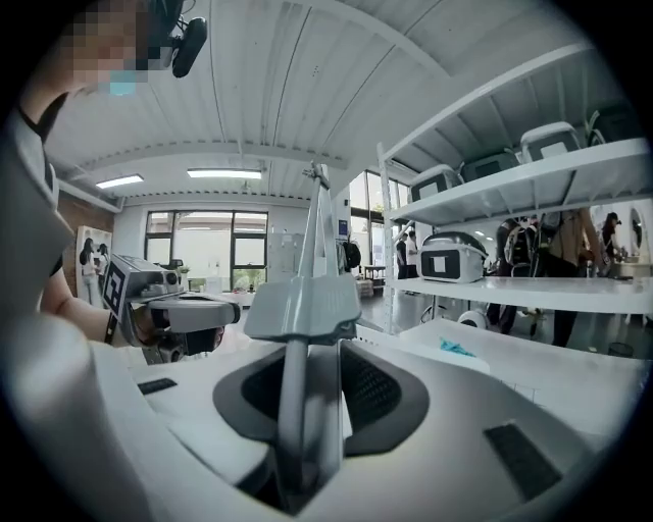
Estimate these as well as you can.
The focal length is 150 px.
Could you check which is nearer to the camera, the spot at (285,209) or the spot at (250,163)? Format: JSON -> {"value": "spot at (250,163)"}
Could you check which is nearer to the camera, the spot at (406,164) or the spot at (211,247)? Format: JSON -> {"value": "spot at (406,164)"}
Could you check which is nearer to the camera, the spot at (264,245) or the spot at (450,348)? Format: JSON -> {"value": "spot at (450,348)"}
Give the depth of the spot at (296,245) relative to the camera. In m, please. Format: JSON -> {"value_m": 3.41}
